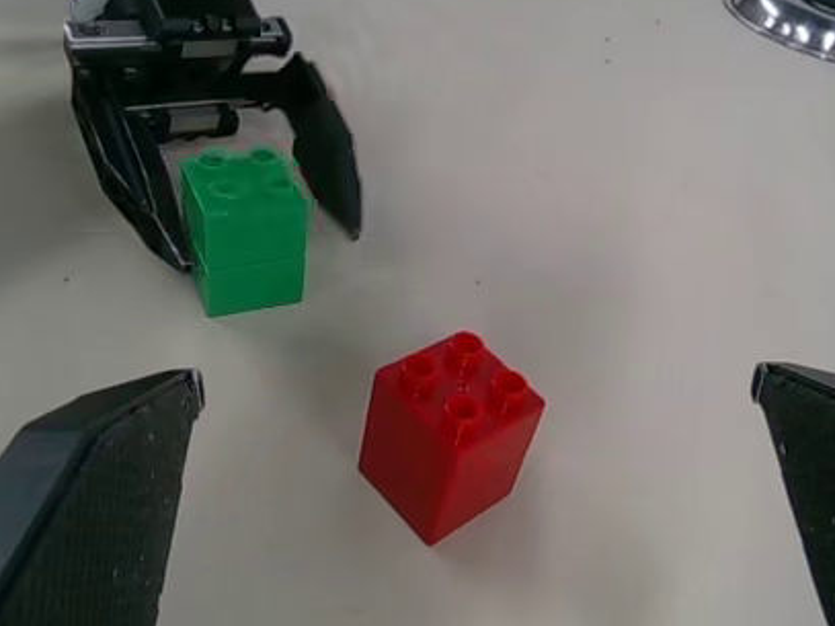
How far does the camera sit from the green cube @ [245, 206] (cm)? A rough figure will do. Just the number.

23

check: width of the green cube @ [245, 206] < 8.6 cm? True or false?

true

